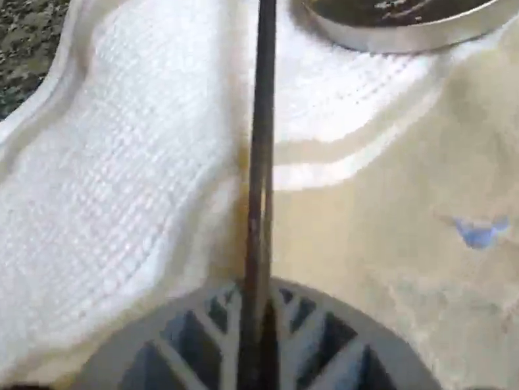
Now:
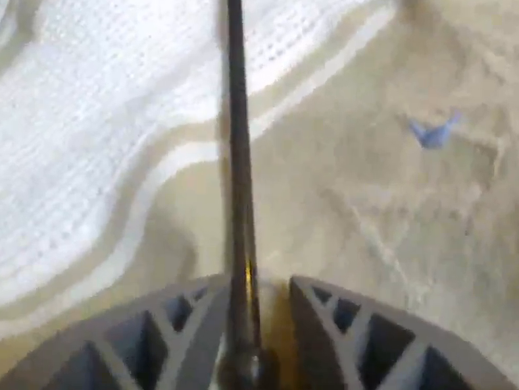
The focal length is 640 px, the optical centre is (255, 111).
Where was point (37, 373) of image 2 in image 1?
on the gripper
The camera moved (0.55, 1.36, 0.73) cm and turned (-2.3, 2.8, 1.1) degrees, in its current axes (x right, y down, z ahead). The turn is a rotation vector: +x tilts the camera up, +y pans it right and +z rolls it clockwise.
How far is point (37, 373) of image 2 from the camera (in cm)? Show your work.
In image 1: it moves with the camera, so can't triangulate
Estimated depth ≈ 8.4 cm
